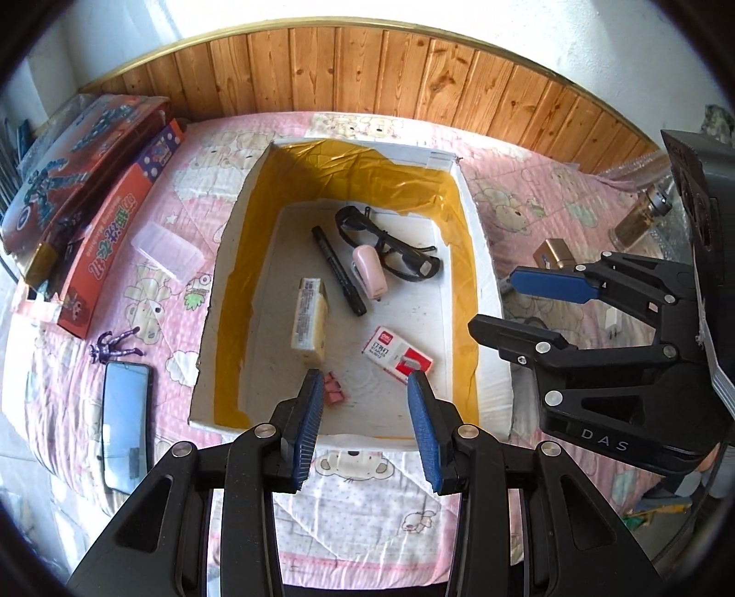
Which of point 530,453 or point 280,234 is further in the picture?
point 280,234

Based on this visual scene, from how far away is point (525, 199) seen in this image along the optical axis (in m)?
0.45

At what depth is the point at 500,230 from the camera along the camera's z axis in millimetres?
403

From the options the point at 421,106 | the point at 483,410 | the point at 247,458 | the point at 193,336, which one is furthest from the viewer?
the point at 421,106

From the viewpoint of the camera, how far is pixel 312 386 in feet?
0.35

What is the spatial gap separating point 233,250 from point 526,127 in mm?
681

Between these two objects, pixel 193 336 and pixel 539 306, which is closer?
pixel 193 336

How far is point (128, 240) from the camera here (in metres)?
0.34

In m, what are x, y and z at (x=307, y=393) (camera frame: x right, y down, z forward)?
(-0.021, 0.033, 0.100)

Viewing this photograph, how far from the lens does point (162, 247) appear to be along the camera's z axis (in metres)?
0.31

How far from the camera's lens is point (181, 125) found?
17.22 inches

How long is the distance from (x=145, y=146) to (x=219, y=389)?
50.5 centimetres

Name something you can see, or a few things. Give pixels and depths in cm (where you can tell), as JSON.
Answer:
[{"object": "clear plastic case", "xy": [168, 250]}, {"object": "brown bottle", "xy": [641, 221]}, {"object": "bed", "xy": [368, 528], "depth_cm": 22.0}, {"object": "phone", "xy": [125, 423]}, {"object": "purple figurine", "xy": [115, 347]}, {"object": "white box", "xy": [487, 368], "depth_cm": 21.4}]

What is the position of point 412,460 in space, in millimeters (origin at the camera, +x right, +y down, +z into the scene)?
(50, 160, 257)

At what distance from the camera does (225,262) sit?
222mm

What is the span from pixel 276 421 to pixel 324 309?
206mm

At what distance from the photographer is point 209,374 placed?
186 mm

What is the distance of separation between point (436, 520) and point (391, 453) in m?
0.10
